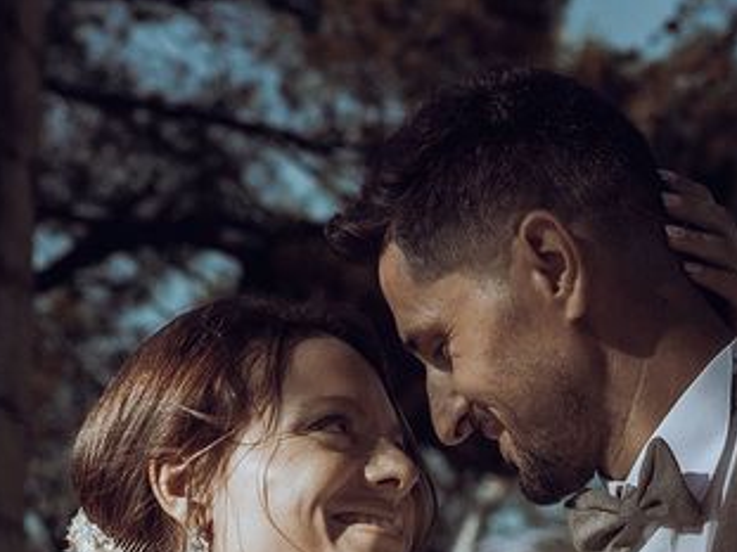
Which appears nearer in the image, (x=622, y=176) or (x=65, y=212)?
(x=622, y=176)

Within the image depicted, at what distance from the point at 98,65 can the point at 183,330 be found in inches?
409

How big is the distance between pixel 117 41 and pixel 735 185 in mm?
3513

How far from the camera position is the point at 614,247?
3.03m

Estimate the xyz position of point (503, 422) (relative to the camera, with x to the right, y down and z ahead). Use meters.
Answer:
(0.17, 0.18, 3.05)

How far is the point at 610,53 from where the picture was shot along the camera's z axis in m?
12.4

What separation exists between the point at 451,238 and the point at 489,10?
28.5 feet

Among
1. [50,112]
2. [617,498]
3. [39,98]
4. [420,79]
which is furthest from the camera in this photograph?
[50,112]

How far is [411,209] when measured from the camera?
313cm

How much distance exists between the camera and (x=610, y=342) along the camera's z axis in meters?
3.02

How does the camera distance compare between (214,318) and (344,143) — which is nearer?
(214,318)

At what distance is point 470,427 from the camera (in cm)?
314

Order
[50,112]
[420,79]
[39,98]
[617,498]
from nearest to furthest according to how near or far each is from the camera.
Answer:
[617,498]
[39,98]
[420,79]
[50,112]

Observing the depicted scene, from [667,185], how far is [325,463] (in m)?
0.56

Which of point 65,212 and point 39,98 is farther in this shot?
point 65,212

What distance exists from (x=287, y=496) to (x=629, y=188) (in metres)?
0.59

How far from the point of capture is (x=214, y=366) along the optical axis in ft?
10.9

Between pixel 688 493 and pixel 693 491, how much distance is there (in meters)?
0.02

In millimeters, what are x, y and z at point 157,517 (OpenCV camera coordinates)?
(-286, 329, 3385)

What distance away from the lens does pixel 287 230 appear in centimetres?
1190

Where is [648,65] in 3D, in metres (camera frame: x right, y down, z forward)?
(1.42, -1.08, 12.48)

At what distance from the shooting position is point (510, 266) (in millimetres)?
3029

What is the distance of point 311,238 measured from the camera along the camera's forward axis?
11.6m
